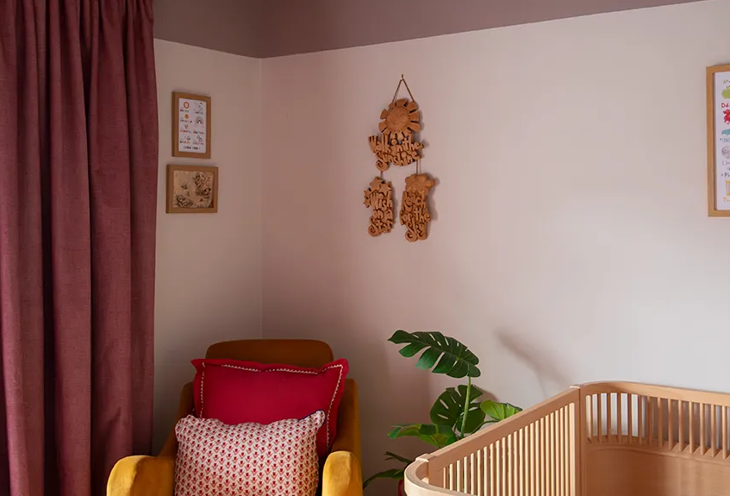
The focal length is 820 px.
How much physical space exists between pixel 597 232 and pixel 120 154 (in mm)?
1685

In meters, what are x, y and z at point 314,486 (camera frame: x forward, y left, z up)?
(2.70, 0.16, -0.76)

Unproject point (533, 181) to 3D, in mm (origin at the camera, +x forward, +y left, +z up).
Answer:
(2907, -607, 239)

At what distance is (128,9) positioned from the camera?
302cm

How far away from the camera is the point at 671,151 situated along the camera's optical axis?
8.50 feet

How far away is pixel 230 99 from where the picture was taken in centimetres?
354

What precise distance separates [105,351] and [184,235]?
24.6 inches

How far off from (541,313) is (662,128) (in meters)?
0.77

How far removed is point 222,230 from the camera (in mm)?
3541

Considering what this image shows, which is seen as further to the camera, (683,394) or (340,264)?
(340,264)

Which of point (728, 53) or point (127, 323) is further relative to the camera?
point (127, 323)

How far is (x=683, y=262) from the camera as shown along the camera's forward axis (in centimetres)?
259

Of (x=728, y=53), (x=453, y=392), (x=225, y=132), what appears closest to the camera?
(x=728, y=53)

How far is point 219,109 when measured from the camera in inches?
137

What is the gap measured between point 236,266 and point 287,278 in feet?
0.73

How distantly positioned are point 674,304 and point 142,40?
2099mm

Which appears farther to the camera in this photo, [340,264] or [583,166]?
[340,264]

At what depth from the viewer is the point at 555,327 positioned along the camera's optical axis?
2.88 metres

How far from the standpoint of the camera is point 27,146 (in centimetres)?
270

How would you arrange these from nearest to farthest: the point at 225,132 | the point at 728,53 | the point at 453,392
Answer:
1. the point at 728,53
2. the point at 453,392
3. the point at 225,132

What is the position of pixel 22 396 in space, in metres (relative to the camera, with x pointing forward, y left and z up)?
(2.68, 1.06, -0.46)

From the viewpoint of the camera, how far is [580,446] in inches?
102

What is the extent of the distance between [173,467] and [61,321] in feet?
1.98
